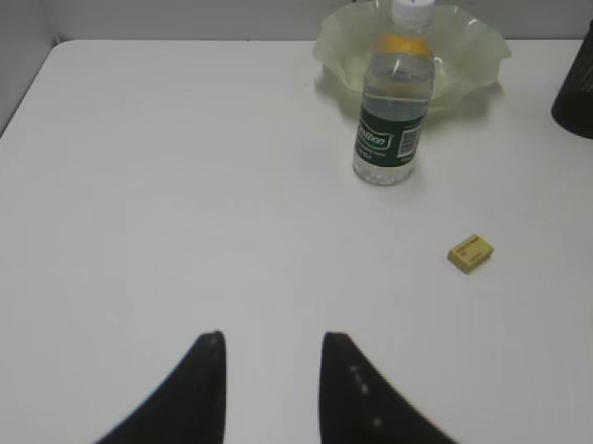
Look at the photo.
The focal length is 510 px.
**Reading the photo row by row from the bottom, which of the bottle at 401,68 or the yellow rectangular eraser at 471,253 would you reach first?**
The yellow rectangular eraser

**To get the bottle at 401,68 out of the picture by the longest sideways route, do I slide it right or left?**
Left

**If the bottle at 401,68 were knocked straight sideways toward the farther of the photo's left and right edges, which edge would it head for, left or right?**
Left

